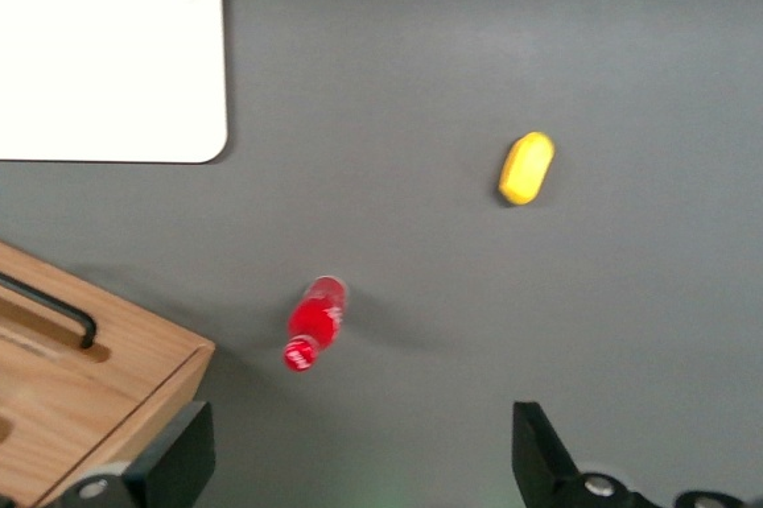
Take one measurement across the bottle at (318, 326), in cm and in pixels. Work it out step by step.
Actual size: about 5.3 cm
Edges: (293, 310), (336, 337)
Size in the image = sqrt((336 - 293)^2 + (337 - 310)^2) = 51 px
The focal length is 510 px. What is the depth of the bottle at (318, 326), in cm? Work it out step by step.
Depth = focal length * actual size / size in the image = 510 * 5.3 / 51 = 53.0 cm
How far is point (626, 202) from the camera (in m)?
0.616
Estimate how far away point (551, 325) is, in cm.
64.6
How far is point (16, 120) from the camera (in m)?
0.597
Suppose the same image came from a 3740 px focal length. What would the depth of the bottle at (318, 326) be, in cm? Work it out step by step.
Depth = focal length * actual size / size in the image = 3740 * 5.3 / 51 = 388.7 cm
